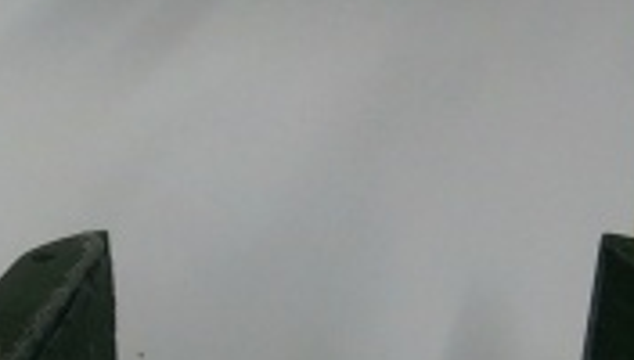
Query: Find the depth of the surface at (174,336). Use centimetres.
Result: 14.5 cm
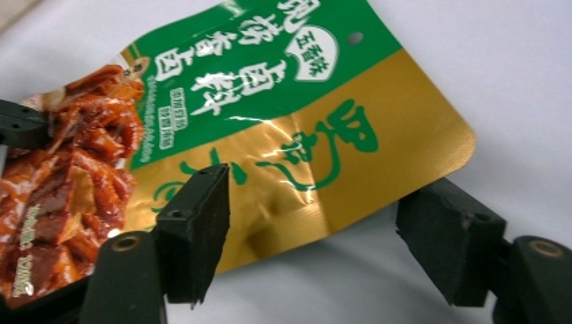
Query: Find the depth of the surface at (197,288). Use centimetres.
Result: 7.1 cm
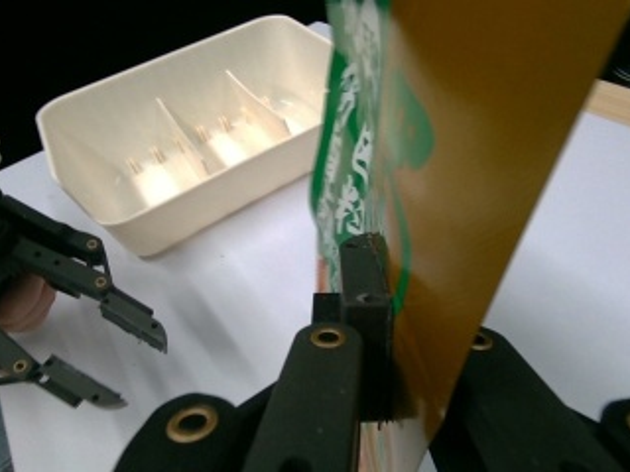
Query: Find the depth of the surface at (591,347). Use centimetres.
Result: 23.1 cm
